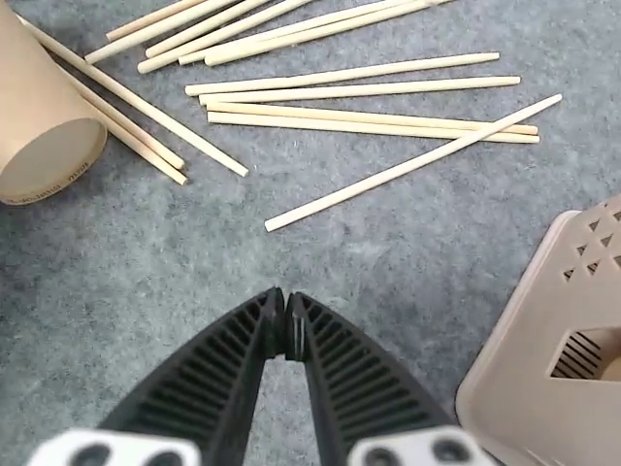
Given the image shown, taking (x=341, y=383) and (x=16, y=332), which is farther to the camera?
(x=16, y=332)

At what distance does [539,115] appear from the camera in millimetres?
269

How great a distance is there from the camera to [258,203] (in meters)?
0.227

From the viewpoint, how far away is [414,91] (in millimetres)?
261

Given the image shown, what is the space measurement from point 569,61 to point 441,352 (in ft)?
0.686

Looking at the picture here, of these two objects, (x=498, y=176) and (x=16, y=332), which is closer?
(x=16, y=332)

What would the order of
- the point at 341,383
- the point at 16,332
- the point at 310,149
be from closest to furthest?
the point at 341,383
the point at 16,332
the point at 310,149

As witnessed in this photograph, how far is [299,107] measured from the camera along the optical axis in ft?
0.813

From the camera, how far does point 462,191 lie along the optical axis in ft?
0.807

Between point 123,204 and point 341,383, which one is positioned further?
point 123,204

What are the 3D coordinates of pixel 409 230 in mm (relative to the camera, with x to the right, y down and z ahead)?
(48, -2, 234)

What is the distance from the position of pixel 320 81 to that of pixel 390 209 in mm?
85

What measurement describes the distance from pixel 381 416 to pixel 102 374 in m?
0.155

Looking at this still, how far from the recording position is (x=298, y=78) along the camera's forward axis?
250mm

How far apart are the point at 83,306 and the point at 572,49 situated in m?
0.327

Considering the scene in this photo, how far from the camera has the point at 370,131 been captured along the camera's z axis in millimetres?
247

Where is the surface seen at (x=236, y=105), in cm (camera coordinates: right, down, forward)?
(-4.5, -7.0, 23.8)

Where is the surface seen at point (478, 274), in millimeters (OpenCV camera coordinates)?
(84, 22, 233)

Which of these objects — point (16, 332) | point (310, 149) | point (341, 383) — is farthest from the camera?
point (310, 149)

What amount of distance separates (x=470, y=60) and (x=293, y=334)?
0.225 meters

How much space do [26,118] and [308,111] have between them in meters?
0.132

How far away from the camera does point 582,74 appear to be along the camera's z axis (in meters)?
0.283

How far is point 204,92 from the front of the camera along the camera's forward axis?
0.239 metres
